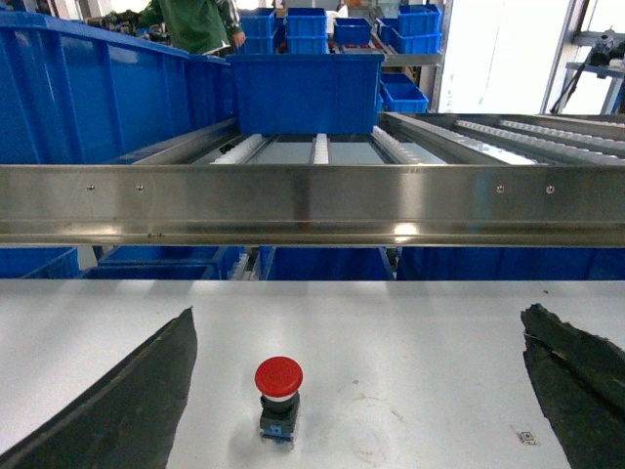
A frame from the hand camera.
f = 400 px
Depth to pixel (29, 383), please.
1. 67.6 centimetres
2. 116.8 centimetres
3. 22.7 centimetres
4. 39.2 centimetres

4

In terms of depth, which comes first from the camera: pixel (335, 104) or pixel (459, 371)?
1. pixel (459, 371)
2. pixel (335, 104)

1

Does the camera see pixel (75, 453) at a greater distance than pixel (356, 348)?
1. No
2. Yes

1

Pixel (39, 372) and pixel (229, 65): which one is nearer to the camera?
1. pixel (39, 372)
2. pixel (229, 65)

1

Determine the distance from pixel (356, 348) to pixel (29, 383).
1. 60.4 centimetres
2. 33.0 centimetres

2

